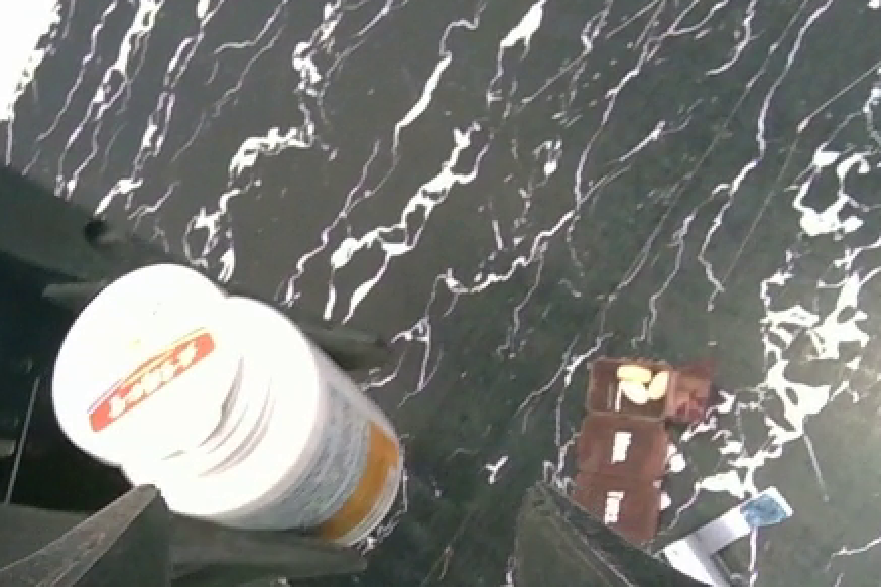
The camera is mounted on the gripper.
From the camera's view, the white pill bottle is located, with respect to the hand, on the left.
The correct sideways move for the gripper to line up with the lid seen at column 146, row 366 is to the left.
